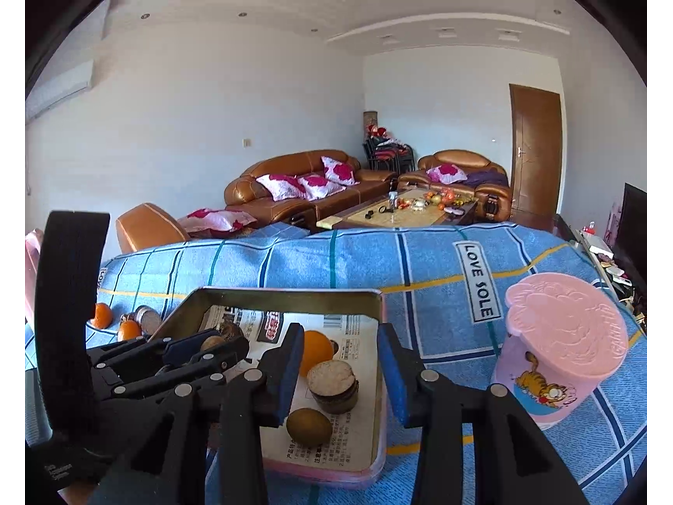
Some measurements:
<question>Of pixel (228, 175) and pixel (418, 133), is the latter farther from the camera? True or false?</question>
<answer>True</answer>
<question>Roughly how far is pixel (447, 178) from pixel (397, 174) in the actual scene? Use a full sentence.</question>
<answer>From pixel (447, 178) to pixel (397, 174) it is 0.80 meters.</answer>
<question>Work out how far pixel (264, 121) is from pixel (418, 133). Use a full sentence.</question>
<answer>Between pixel (264, 121) and pixel (418, 133), the distance is 2.53 meters.</answer>
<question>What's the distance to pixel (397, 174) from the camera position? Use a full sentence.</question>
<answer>In camera coordinates, pixel (397, 174) has a depth of 3.28 meters.</answer>
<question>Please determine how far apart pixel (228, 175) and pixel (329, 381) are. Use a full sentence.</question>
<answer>From pixel (228, 175) to pixel (329, 381) it is 2.69 meters.</answer>
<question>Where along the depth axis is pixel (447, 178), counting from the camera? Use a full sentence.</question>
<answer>The range from the camera to pixel (447, 178) is 2.75 meters.</answer>
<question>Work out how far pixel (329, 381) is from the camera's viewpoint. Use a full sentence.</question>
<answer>The depth at pixel (329, 381) is 0.14 meters.</answer>
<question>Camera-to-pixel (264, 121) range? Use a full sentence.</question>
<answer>From where the picture was taken, pixel (264, 121) is about 2.40 meters away.</answer>
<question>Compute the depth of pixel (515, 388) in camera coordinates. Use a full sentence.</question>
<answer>In camera coordinates, pixel (515, 388) has a depth of 0.11 meters.</answer>
